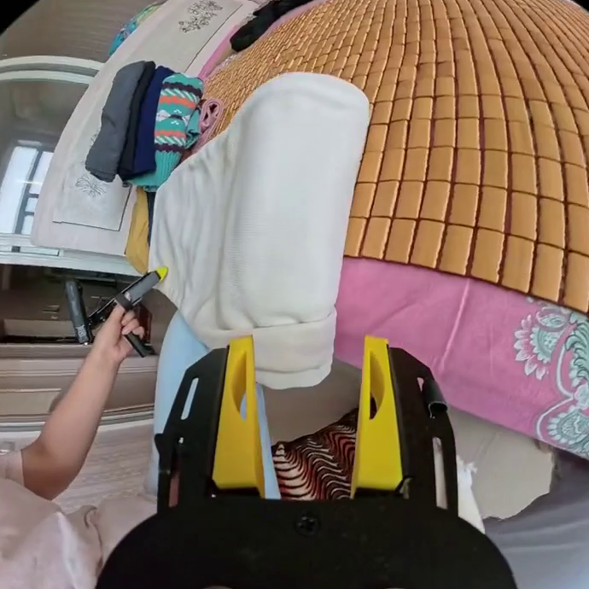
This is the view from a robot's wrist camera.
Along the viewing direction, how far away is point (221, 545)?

Estimated at 0.031 metres.

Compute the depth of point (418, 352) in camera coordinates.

It's 0.187 metres away.

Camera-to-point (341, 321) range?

Roughly 0.250 metres from the viewpoint.

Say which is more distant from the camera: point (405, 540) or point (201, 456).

It's point (201, 456).

